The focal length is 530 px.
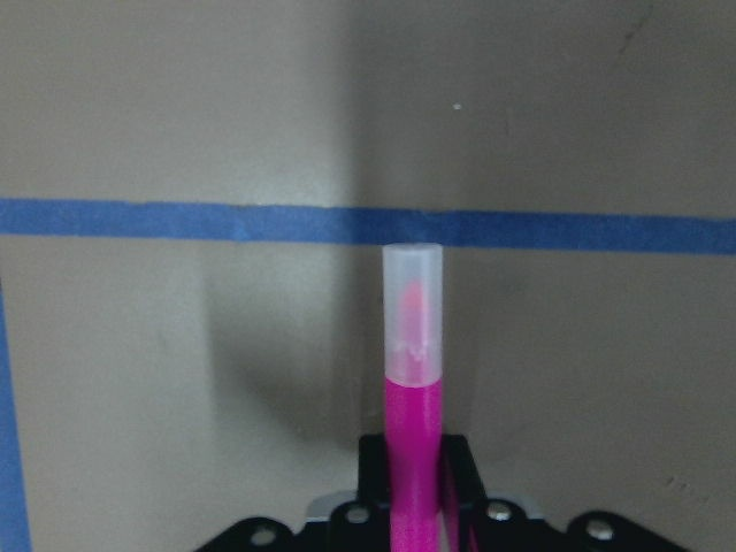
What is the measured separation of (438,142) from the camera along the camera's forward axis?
0.457ft

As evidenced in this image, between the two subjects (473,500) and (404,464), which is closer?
(473,500)

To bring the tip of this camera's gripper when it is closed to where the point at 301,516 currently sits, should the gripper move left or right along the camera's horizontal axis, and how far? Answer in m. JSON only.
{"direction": "left", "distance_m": 0.033}

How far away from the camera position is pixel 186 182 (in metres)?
0.14

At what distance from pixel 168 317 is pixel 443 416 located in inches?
3.27

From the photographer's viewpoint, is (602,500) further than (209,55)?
Yes

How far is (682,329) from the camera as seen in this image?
14.9 cm

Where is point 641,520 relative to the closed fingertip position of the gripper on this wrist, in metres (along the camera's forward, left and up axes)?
(0.001, -0.069, -0.016)

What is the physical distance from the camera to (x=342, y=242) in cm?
14.5

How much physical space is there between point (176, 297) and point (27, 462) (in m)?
0.07

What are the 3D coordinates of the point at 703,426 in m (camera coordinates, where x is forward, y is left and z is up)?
(0.155, -0.097, -0.043)

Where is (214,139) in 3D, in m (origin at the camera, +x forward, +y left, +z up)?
(0.140, 0.041, 0.036)

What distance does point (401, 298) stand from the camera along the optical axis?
13.8 centimetres

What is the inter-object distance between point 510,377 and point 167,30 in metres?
0.13

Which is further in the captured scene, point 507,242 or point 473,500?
point 507,242

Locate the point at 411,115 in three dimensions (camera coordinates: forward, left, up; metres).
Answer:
(0.138, -0.010, 0.042)

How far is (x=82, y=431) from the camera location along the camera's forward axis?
0.16 m

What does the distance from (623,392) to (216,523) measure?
12.7 cm

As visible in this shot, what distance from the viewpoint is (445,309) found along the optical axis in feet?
0.49

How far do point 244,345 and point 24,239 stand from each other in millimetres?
66

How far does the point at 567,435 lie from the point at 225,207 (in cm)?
11.7

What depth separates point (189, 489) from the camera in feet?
0.52

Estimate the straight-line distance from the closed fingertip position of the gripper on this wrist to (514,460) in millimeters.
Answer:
30

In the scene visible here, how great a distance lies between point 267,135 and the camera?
0.14 metres
